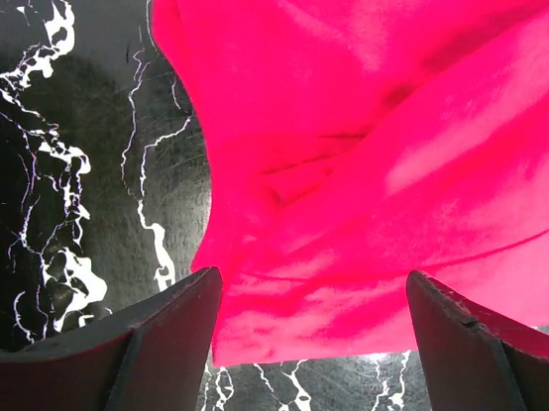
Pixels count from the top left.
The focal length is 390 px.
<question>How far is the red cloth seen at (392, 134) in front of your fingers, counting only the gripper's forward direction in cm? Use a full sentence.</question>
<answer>Projected onto the approach axis, the distance from the fingertips to the red cloth comes to 8.0 centimeters.</answer>
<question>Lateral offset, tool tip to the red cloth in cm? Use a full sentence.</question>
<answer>For the fingers to line up with the red cloth, the hand should shift 3.8 centimeters to the right.</answer>
